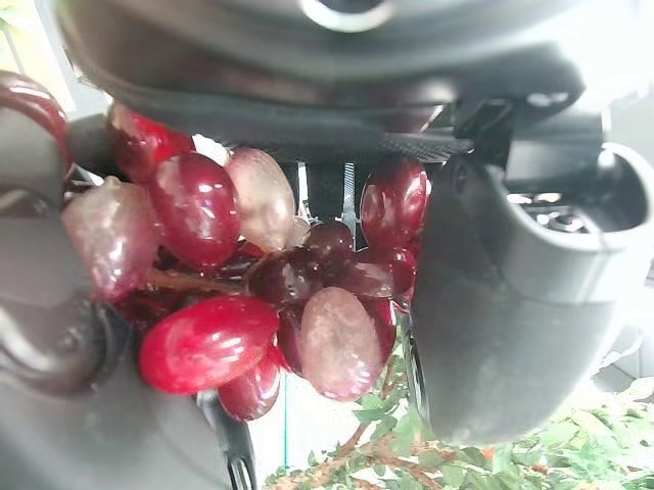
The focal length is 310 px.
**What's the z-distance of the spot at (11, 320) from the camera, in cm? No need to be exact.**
6 cm.

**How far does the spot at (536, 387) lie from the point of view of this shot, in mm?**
64 mm.

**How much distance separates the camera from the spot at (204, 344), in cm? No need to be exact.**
7 cm.

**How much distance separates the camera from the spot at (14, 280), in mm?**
60 mm.

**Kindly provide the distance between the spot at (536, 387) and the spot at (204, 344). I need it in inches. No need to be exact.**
3 in.

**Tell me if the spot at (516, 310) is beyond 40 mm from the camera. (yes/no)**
Yes.

